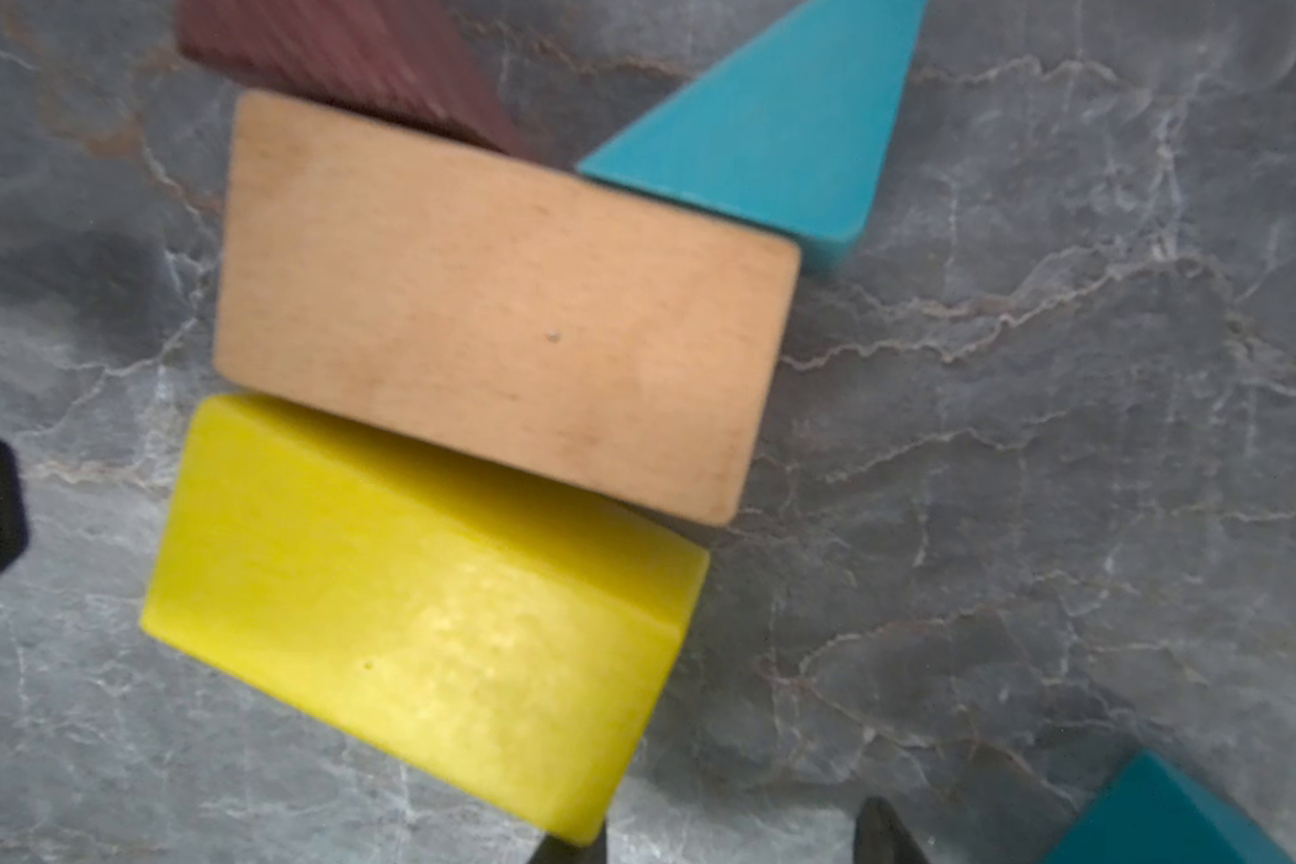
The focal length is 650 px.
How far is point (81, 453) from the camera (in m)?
0.110
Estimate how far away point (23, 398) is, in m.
0.109
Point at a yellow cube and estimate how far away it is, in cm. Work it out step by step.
Position in the image: (437, 597)
Edges: (175, 487), (655, 700)
Span in pixels = √((655 − 175)² + (700 − 487)²) = 525 px
Actual span ≈ 5.8 cm
Depth = focal length × actual span ÷ span in pixels = 650 × 5.8 ÷ 525 = 7.2 cm
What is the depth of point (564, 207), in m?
0.069
